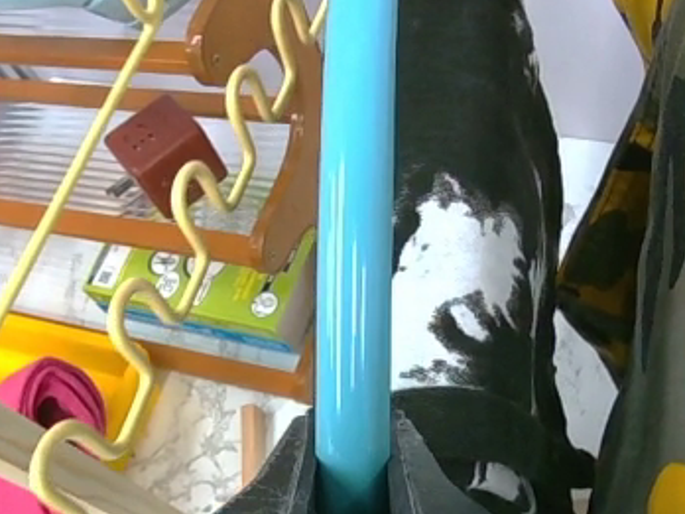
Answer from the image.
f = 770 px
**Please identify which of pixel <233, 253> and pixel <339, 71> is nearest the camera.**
Pixel <339, 71>.

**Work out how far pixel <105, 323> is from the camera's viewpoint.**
28.2 in.

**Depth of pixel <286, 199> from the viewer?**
21.0 in.

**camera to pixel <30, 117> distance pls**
27.4 in.

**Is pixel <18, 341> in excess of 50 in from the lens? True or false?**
False.

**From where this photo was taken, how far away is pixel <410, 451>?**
4.7 in.

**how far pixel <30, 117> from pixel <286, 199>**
11.7 in.

